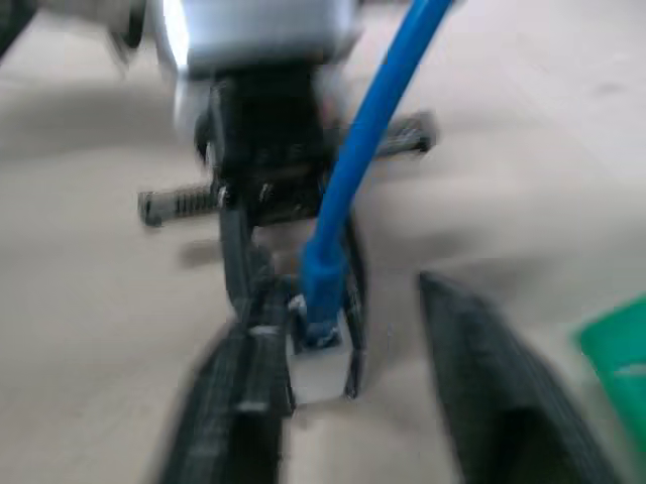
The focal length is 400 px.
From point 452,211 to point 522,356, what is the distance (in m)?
0.117

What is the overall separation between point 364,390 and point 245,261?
2.23 inches

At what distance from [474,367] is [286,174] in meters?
0.082

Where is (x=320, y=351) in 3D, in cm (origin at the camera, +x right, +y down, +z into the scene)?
(0.1, 2.9, 10.5)

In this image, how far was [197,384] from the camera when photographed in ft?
0.212

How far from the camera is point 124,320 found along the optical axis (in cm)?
15.0

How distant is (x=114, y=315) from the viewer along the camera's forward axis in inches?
5.96

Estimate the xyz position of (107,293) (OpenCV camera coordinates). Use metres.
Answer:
(-0.083, 0.020, 0.158)

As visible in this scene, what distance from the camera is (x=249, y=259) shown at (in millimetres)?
127

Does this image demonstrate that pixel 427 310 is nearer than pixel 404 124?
Yes

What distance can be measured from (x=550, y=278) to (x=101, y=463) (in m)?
0.170

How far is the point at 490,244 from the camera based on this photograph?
16.7 cm

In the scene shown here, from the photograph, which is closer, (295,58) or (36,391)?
(295,58)

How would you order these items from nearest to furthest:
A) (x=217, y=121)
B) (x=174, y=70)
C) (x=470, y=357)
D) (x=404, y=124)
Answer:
(x=470, y=357)
(x=174, y=70)
(x=217, y=121)
(x=404, y=124)

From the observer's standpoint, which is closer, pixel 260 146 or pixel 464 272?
pixel 260 146

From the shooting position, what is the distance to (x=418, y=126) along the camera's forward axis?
15.1cm

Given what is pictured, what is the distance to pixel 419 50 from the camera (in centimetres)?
6.1

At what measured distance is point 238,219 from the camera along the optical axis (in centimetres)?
13.1

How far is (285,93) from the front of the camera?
0.116 meters

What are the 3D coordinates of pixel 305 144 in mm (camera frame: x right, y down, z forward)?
(-4, -30, 122)

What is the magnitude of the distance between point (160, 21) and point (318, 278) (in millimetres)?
67

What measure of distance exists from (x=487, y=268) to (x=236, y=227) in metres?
0.100

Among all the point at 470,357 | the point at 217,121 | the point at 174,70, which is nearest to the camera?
the point at 470,357
